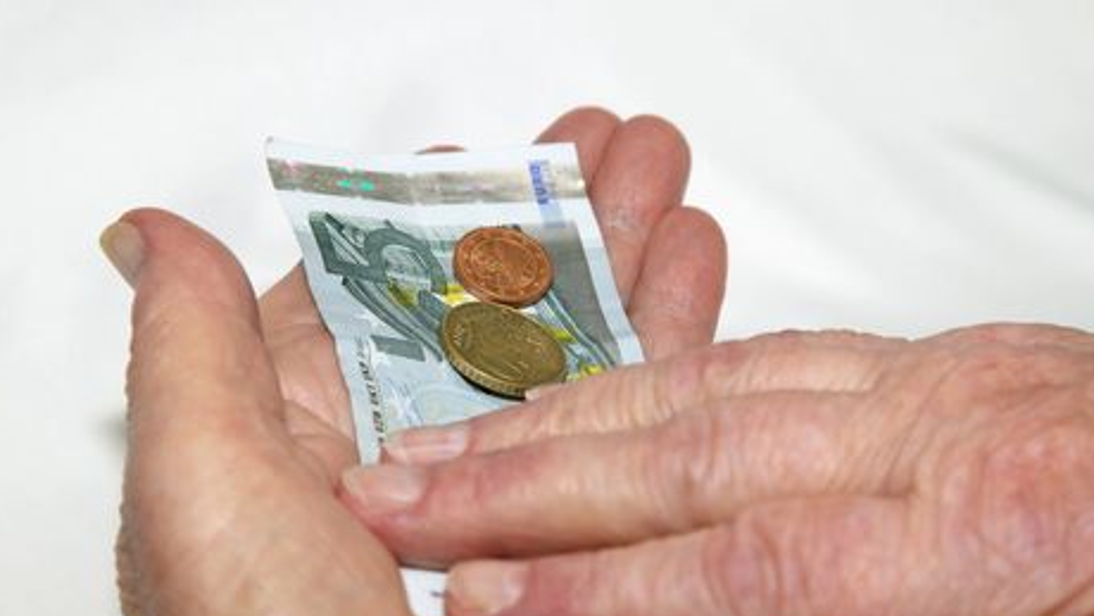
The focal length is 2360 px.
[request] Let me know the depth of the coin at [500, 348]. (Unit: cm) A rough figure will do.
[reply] 38
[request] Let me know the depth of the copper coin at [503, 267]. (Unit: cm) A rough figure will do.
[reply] 41
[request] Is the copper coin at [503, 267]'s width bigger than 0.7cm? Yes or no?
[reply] Yes.
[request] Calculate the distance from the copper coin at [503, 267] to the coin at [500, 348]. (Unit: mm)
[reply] 28
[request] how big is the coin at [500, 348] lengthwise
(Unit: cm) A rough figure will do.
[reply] 2
